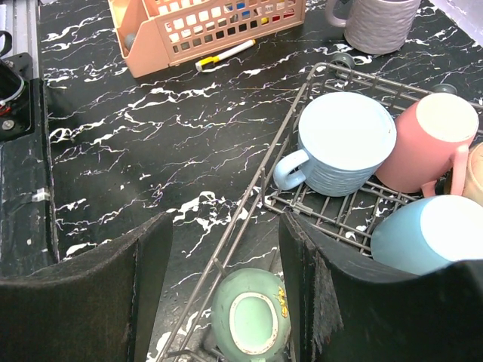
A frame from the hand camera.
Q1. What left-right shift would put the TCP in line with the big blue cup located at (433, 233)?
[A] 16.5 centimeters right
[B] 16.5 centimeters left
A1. A

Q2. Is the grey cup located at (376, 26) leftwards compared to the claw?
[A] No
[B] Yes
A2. A

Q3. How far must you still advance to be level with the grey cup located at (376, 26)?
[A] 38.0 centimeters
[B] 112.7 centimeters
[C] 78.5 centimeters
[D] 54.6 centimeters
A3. A

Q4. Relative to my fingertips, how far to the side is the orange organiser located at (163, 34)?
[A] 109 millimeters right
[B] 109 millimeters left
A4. B

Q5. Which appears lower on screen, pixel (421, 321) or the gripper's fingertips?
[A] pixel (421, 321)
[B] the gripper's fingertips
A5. A

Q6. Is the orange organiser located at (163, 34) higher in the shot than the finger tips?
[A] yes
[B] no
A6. A

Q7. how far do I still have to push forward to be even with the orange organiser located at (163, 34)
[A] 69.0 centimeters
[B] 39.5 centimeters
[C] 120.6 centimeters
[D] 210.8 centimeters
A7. B

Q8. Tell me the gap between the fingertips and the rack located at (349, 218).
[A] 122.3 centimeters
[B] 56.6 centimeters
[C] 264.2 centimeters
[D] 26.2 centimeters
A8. D

